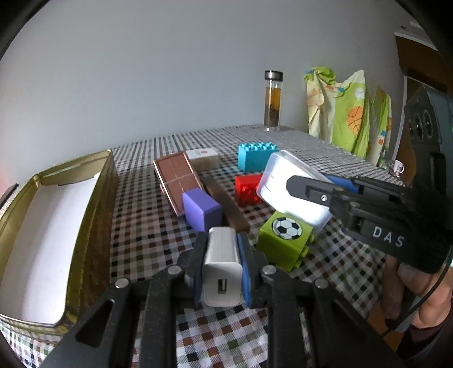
### For a two-finger grasp, how wide is the white USB charger? Tell me briefly.
Something like 2.1 centimetres.

### Which is further into the scene, the open gold tin or the white box @ <203, 158>? Tell me briefly.
I'd go with the white box.

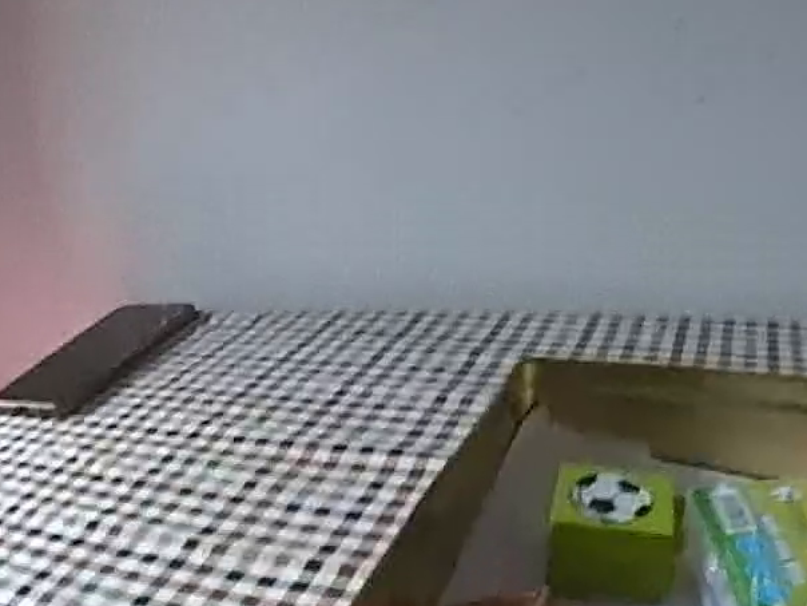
### For a two-finger grasp, how wide is the football? Tell me briefly.
Something like 4.0 centimetres.

### Which is further into the scene, the football or the dark phone? Tell me briefly.
I'd go with the dark phone.

